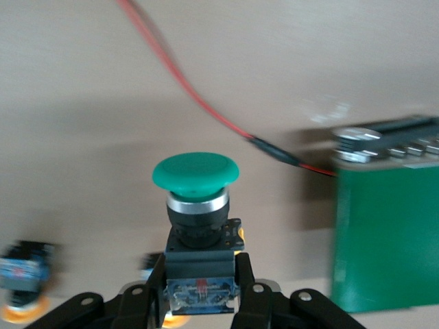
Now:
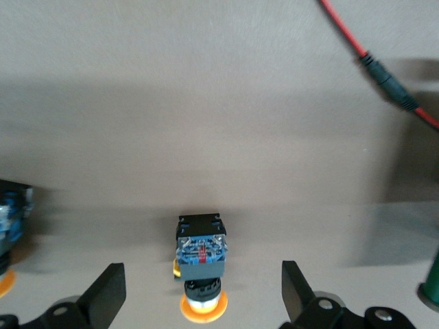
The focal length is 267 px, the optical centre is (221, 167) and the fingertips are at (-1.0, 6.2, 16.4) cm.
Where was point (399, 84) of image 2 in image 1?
[282, 150]
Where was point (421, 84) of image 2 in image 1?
[306, 145]
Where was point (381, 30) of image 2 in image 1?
[261, 117]
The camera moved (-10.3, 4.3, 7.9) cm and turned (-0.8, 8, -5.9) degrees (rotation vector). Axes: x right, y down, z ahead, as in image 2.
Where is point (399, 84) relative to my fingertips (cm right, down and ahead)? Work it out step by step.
Same point in image 1: (282, 150)
Lens distortion: small
Corrected for the turn = (282, 150) rotated by (0.8, -8, 5.9) degrees = (245, 151)
Disparity in x = 245 - 399 = -154 px
Pixels from centre = 245 - 221 = 24 px
Depth = (focal length × move right - pixels from centre × move ahead) / disparity = (267 × (-10.3) - 24 × 7.9) / (-154) = (-2750.1 - 189.6) / (-154) = -2939.7 / (-154) = 19.1 cm
Right of the camera ≈ 12.9 cm
Down from the camera ≈ -6.0 cm
Offset = (right, down, depth) - fingertips = (12.9, -6.0, 19.1) - (-1.0, 6.2, 16.4) = (13.9, -12.2, 2.7) cm
Would closing now pinch that exact spot? no
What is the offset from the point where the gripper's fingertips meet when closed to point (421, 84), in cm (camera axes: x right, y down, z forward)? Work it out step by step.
Same point in image 1: (306, 145)
Lens distortion: small
Corrected for the turn = (306, 145) rotated by (0.8, -8, 5.9) degrees = (268, 149)
Disparity in x = 268 - 421 = -153 px
Pixels from centre = 268 - 221 = 47 px
Depth = (focal length × move right - pixels from centre × move ahead) / disparity = (267 × (-10.3) - 47 × 7.9) / (-153) = (-2750.1 - 371.3) / (-153) = -3121.4 / (-153) = 20.4 cm
Right of the camera ≈ 15.5 cm
Down from the camera ≈ -6.4 cm
Offset = (right, down, depth) - fingertips = (15.5, -6.4, 20.4) - (-1.0, 6.2, 16.4) = (16.5, -12.6, 4.0) cm
Would closing now pinch that exact spot? no
